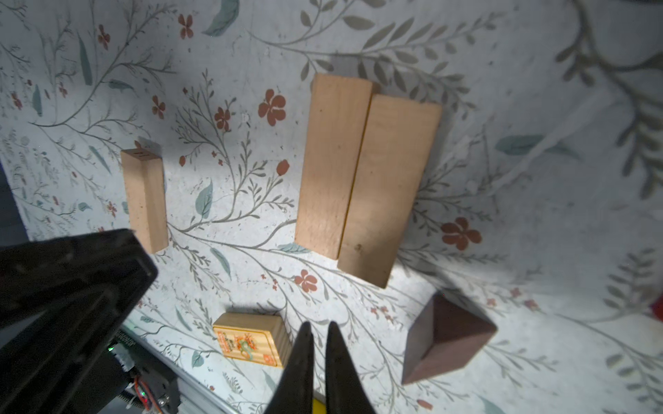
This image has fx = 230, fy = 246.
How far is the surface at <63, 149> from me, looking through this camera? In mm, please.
235 millimeters
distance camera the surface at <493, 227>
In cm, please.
9.3 centimeters
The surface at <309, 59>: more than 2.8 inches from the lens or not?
yes
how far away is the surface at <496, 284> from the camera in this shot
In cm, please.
9.9 centimeters
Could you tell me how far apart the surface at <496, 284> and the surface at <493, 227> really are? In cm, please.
2.5 centimeters
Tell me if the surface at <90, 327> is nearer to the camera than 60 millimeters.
no
